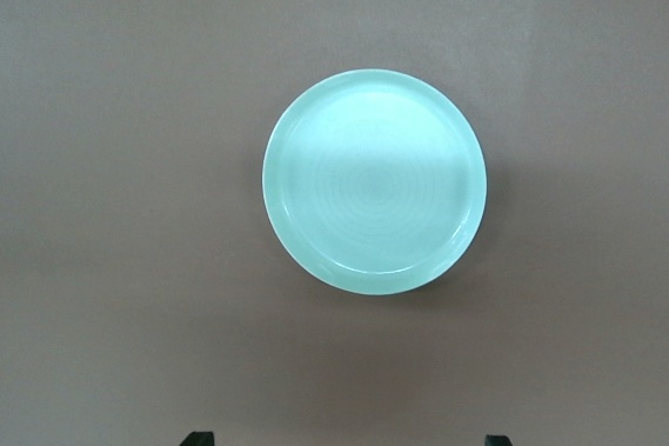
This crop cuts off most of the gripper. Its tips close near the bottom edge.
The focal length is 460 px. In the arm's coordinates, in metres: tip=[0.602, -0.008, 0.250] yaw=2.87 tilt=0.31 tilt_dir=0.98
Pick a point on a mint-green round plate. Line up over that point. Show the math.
Mint-green round plate: pixel (374, 172)
Spot straight below the gripper: (396, 233)
Error right in the image ~ -0.019 m
Error up in the image ~ 0.054 m
Image right, in the arm's axes = (cos(yaw), sin(yaw)) = (cos(2.87), sin(2.87)) = (-0.963, 0.268)
Image up, in the arm's axes = (-sin(yaw), cos(yaw)) = (-0.268, -0.963)
Move = error right * image right + error up * image up = -0.019 * (-0.963, 0.268) + 0.054 * (-0.268, -0.963) = (0.004, -0.057) m
New position = tip + move = (0.602, -0.008) + (0.004, -0.057) = (0.606, -0.065) m
Distance to move = sqrt(0.004**2 + (-0.057)**2) = 0.057 m
Lined up before moving (within 0.02 m)? 0.057 >= 0.02, so no
